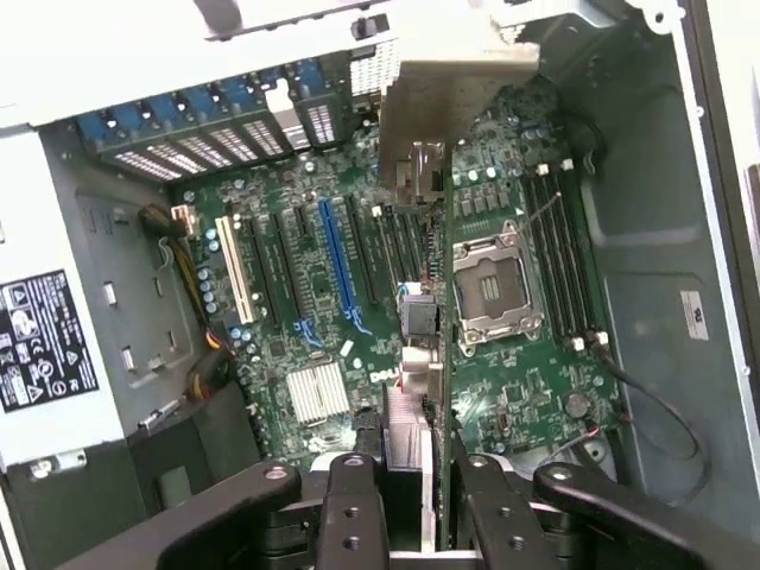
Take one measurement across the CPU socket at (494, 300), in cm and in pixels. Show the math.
Actual span ~ 8.2 cm
Endpoints: (480, 239), (503, 336)
Span in pixels = sqrt((503 - 480)**2 + (336 - 239)**2) = 100 px
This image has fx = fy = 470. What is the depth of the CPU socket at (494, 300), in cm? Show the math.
Distance from the camera = focal length * actual span / span in pixels = 470 * 8.2 / 100 = 38.5 cm
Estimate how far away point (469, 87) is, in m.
0.085
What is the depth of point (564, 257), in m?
0.384
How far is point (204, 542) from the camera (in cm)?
8.2
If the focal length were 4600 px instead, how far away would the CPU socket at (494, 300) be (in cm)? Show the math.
Distance from the camera = focal length * actual span / span in pixels = 4600 * 8.2 / 100 = 377.2 cm
